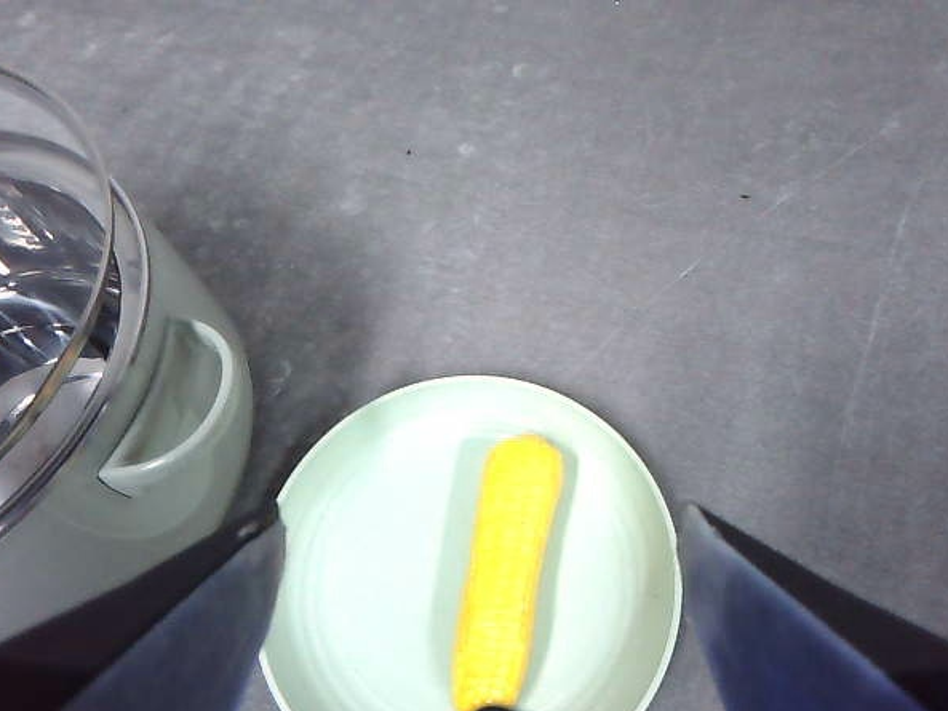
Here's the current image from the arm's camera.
Scanning the picture right to left like Arabic text, which would you reach first, the corn or the lid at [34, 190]?
the corn
To drop the lid out of the shot soonest, which way should the camera pan, left or right?
right
A horizontal line sweeps up the photo from the bottom edge. Which of the corn or the lid does it touch first?
the corn
